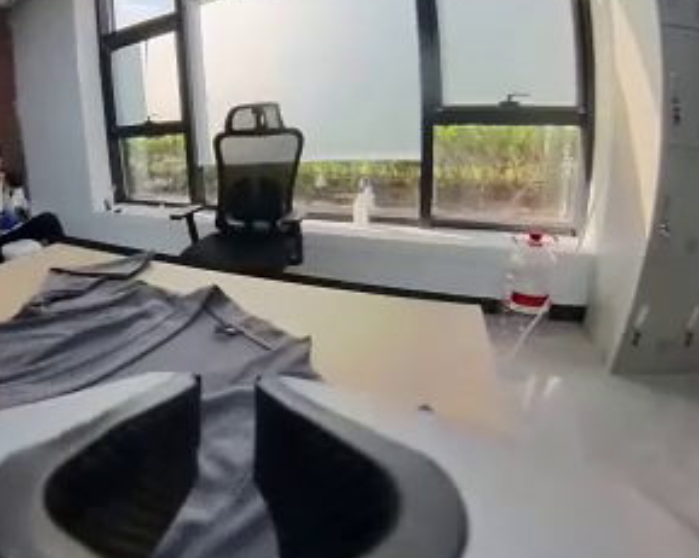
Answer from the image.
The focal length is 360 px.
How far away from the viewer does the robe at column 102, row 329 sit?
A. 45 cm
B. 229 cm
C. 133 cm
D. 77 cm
A
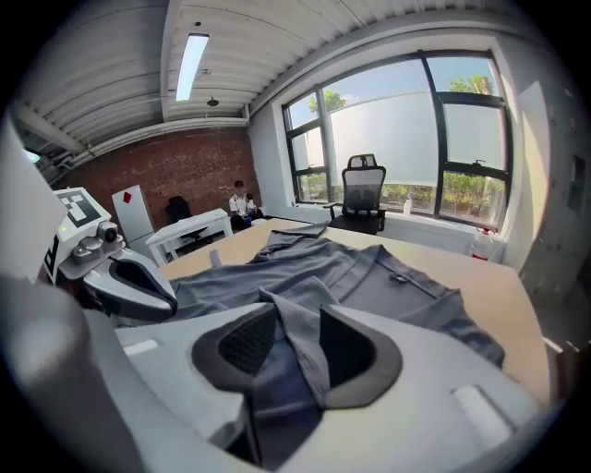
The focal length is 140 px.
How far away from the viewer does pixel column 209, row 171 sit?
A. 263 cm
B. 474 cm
A
